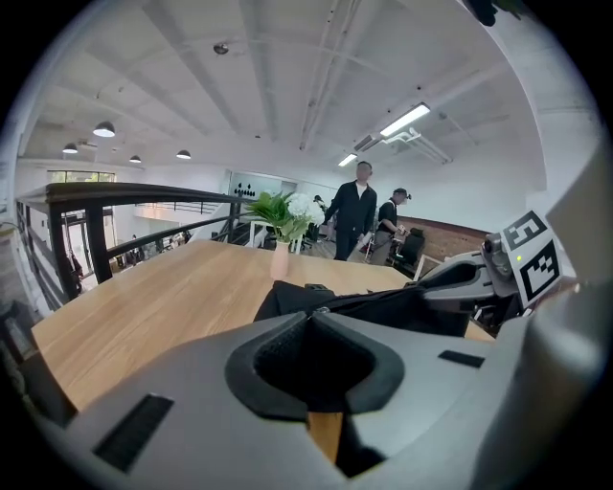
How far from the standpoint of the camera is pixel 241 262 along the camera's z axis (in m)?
0.535

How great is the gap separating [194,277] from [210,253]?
21.0cm

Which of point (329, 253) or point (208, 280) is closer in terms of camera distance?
point (208, 280)

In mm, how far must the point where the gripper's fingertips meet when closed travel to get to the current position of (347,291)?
406

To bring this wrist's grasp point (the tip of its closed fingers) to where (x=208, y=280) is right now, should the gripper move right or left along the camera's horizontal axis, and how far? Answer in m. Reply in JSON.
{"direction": "left", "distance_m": 0.296}

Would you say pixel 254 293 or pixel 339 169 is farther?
pixel 339 169

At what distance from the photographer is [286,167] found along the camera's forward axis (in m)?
5.235

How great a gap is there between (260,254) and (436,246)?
341.3 cm

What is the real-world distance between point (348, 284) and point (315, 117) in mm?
4101

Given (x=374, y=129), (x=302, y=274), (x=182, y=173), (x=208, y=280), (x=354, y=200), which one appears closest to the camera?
(x=208, y=280)

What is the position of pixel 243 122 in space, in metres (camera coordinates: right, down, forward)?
(-1.984, -3.808, 3.518)

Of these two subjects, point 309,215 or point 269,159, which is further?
point 269,159

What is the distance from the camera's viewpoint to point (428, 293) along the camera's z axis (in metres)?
0.158

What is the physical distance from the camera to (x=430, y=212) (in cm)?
258.4

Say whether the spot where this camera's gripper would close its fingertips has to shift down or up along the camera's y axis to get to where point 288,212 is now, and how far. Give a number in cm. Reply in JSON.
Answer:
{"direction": "up", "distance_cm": 13.6}

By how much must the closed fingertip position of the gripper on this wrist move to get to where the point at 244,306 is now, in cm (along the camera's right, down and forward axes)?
(-15.5, 9.8, 20.0)

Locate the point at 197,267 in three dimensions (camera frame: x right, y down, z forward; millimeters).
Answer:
(-368, 83, 416)

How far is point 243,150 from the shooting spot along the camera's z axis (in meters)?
4.604

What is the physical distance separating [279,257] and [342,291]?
0.241 meters

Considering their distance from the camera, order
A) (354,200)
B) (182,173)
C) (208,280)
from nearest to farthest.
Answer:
(208,280) → (354,200) → (182,173)

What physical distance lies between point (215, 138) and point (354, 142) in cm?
488.3

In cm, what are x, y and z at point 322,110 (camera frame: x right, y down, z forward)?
(35.5, -309.9, 265.0)

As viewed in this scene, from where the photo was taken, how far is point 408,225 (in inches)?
125.77

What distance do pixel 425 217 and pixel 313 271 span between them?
3.456 metres

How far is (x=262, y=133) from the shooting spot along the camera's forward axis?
417.7cm

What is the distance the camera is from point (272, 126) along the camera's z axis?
375.5 cm

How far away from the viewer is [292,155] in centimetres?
513.0
